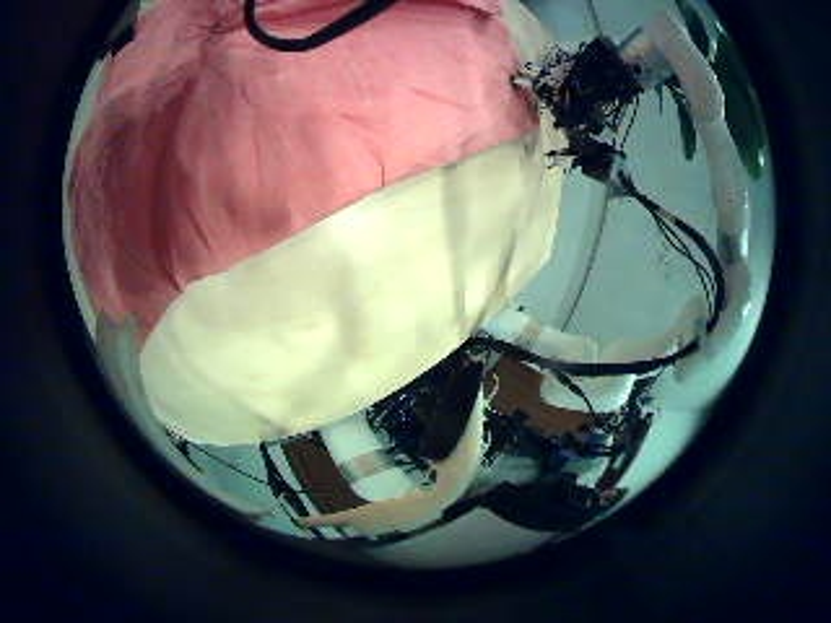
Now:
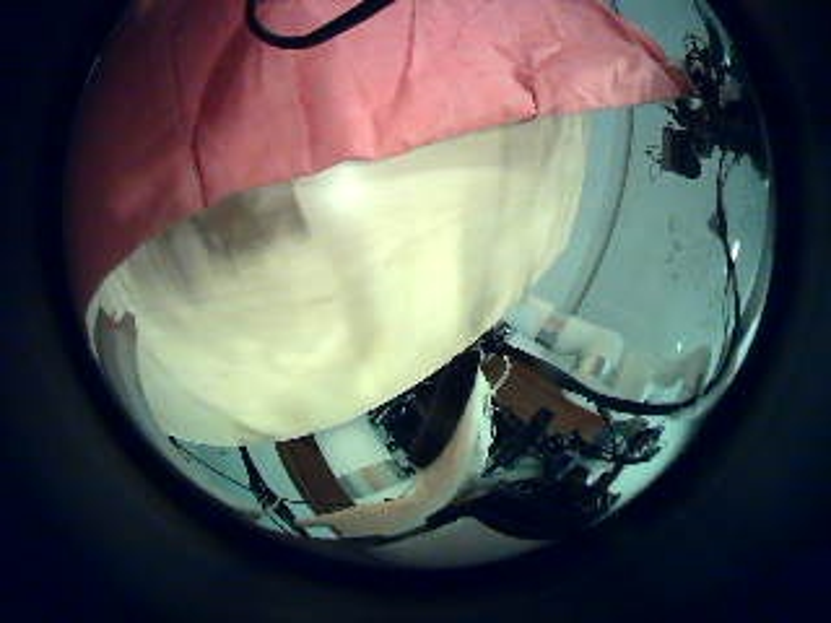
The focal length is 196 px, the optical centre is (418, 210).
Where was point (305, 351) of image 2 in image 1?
[309, 354]
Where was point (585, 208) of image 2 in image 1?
[573, 216]
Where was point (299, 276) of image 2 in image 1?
[304, 307]
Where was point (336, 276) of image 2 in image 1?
[326, 306]
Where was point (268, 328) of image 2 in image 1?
[285, 339]
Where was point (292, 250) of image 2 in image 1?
[298, 293]
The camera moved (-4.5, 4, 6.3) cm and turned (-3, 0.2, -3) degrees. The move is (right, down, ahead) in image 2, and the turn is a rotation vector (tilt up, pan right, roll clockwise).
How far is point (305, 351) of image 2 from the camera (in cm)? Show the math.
In image 1: (309, 354)
Lens distortion: too large to triangulate
Depth by eye ≈ 11.2 cm
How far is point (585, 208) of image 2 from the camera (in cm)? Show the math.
In image 1: (573, 216)
Lens distortion: too large to triangulate
Depth by eye ≈ 84.6 cm
